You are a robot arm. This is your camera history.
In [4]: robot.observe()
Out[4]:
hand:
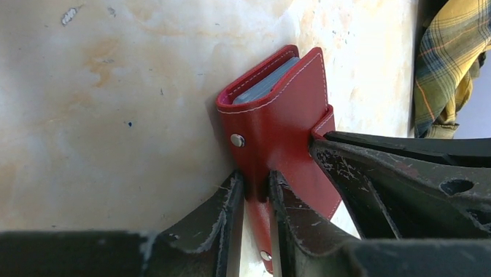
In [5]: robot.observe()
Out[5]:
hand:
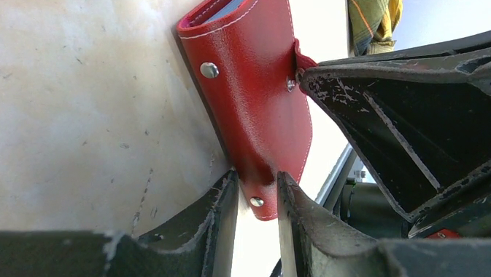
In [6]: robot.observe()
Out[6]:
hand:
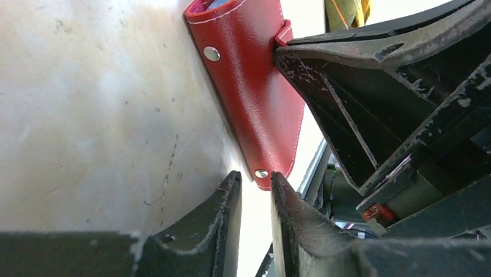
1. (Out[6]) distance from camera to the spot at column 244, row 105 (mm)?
141
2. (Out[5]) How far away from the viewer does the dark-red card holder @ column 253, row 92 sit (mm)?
128
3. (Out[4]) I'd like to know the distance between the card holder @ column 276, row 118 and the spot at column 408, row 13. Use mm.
284
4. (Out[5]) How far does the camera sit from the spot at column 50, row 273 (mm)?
31
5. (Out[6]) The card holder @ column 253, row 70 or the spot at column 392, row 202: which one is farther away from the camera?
card holder @ column 253, row 70
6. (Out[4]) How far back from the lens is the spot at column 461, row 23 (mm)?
325
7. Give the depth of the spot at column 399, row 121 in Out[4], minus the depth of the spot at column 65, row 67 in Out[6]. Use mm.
287
